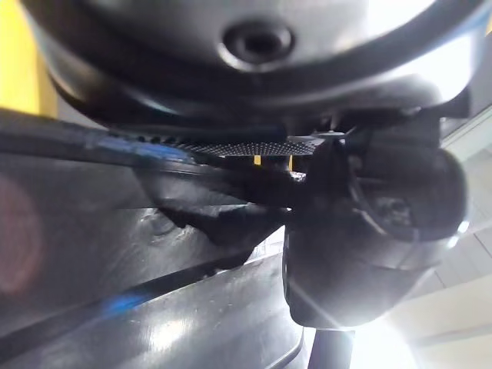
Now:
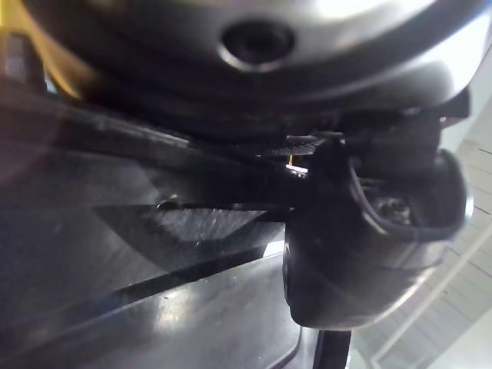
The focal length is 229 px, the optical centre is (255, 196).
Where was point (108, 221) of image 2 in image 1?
moved
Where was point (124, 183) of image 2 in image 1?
moved
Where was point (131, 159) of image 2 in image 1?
moved
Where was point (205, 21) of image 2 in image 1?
moved
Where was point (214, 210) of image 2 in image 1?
moved
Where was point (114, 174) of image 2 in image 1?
moved
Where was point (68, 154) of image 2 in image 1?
moved
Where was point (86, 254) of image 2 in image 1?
moved
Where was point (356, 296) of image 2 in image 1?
on the gripper
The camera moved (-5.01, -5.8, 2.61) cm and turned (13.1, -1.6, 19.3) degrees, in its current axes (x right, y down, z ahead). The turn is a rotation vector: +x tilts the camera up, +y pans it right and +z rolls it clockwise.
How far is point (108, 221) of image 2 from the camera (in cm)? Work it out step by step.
Same point in image 1: it moved, so can't triangulate
Depth ≈ 6.3 cm
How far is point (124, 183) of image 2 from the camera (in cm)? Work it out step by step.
Same point in image 1: it moved, so can't triangulate
Depth ≈ 6.3 cm
